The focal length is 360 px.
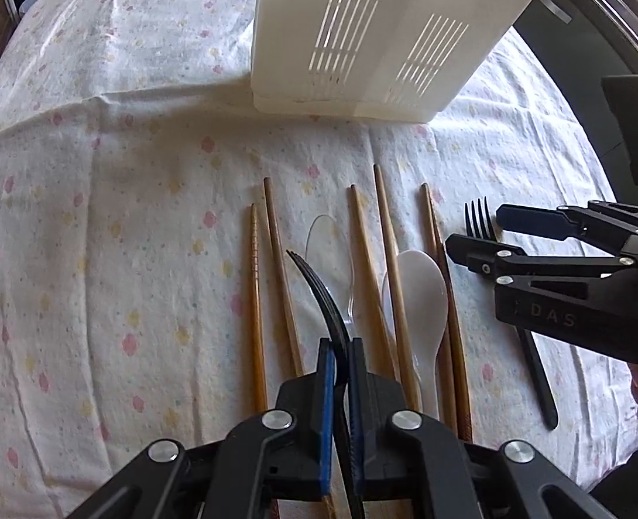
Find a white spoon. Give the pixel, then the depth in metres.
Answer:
(421, 289), 0.187 metres

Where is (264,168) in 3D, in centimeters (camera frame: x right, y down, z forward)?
(-3.2, -5.3, 20.6)

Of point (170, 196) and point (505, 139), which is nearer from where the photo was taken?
point (170, 196)

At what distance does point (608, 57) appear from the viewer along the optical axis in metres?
0.402

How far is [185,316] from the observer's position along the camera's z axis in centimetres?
17.2

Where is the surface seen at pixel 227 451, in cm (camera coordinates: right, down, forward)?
(-2.0, 4.1, 6.8)

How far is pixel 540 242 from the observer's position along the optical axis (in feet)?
0.776

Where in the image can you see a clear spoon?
[328,242]

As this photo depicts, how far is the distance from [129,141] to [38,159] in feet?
0.228

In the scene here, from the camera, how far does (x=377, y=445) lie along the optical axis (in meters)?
0.072

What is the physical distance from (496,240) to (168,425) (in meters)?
0.226

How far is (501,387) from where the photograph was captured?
7.63 inches

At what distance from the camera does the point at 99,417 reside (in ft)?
0.473

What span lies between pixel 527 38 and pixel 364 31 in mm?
651

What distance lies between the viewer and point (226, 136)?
208mm

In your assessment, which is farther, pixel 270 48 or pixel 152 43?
pixel 152 43

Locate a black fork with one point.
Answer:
(325, 294)

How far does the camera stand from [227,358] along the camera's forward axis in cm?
17.0

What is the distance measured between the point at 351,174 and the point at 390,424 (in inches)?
6.58

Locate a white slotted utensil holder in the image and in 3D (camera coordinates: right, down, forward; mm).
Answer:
[371, 25], at (25, -119, 154)
